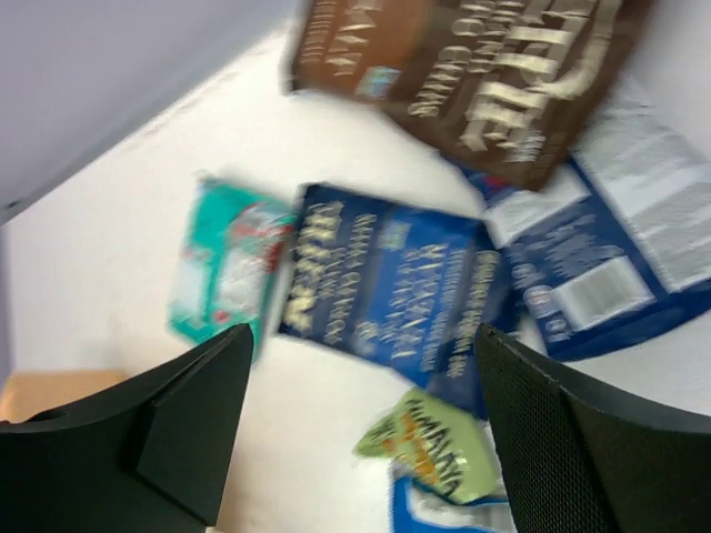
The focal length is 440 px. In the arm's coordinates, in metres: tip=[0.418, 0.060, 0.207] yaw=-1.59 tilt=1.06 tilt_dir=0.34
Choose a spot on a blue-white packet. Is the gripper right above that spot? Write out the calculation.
Blue-white packet: at (396, 283)
Going straight down, the gripper lands at: (498, 317)
Error right in the picture ≈ -0.074 m
Error up in the picture ≈ 0.025 m
Picture right, in the arm's axes = (cos(yaw), sin(yaw)) = (cos(-1.59), sin(-1.59)) = (-0.019, -1.000)
Picture up, in the arm's axes = (-sin(yaw), cos(yaw)) = (1.000, -0.019)
Move = error right × picture right + error up × picture up = -0.074 × (-0.019, -1.000) + 0.025 × (1.000, -0.019) = (0.026, 0.074) m
Goal = tip + move = (0.418, 0.060) + (0.026, 0.074) = (0.444, 0.134) m
Distance to move = √(0.026² + 0.074²) = 0.078 m
Lined up (within 0.02 m)? 0.078 ≥ 0.02, so no
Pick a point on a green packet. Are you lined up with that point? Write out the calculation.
Green packet: at (430, 435)
Going straight down, the gripper lands at: (498, 317)
Error right in the picture ≈ -0.052 m
Error up in the picture ≈ -0.087 m
Picture right, in the arm's axes = (cos(yaw), sin(yaw)) = (cos(-1.59), sin(-1.59)) = (-0.019, -1.000)
Picture up, in the arm's axes = (-sin(yaw), cos(yaw)) = (1.000, -0.019)
Move = error right × picture right + error up × picture up = -0.052 × (-0.019, -1.000) + (-0.087) × (1.000, -0.019) = (-0.086, 0.054) m
Goal = tip + move = (0.418, 0.060) + (-0.086, 0.054) = (0.332, 0.114) m
Distance to move = √((-0.086)² + 0.054²) = 0.102 m
Lined up (within 0.02 m)? 0.102 ≥ 0.02, so no
